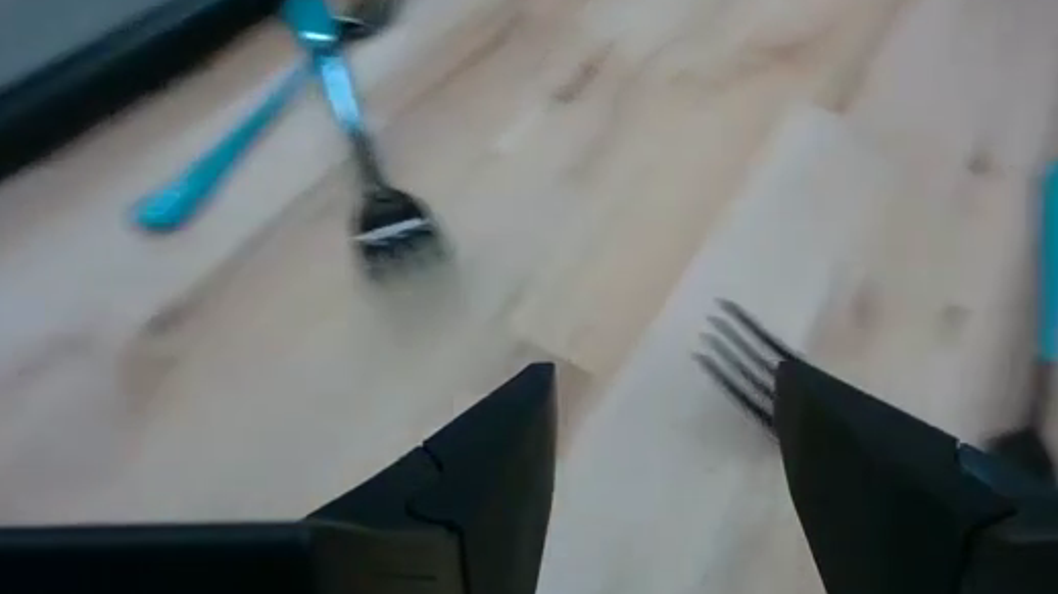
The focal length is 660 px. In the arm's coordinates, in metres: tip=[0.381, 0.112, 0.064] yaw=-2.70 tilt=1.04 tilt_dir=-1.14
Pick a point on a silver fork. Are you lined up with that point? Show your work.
Silver fork: at (742, 358)
Going straight down, the gripper lands at: (644, 538)
Gap right in the picture ≈ 0.031 m
Gap up in the picture ≈ 0.052 m
Picture right, in the arm's axes = (cos(yaw), sin(yaw)) = (cos(-2.70), sin(-2.70)) = (-0.904, -0.427)
Picture up, in the arm's axes = (-sin(yaw), cos(yaw)) = (0.427, -0.904)
Move = gap right · picture right + gap up · picture up = 0.031 · (-0.904, -0.427) + 0.052 · (0.427, -0.904) = (-0.006, -0.060) m
New position = tip + move = (0.381, 0.112) + (-0.006, -0.060) = (0.375, 0.052) m
Distance to move = √((-0.006)² + (-0.060)²) = 0.060 m
Lined up (within 0.02 m)? 0.060 ≥ 0.02, so no
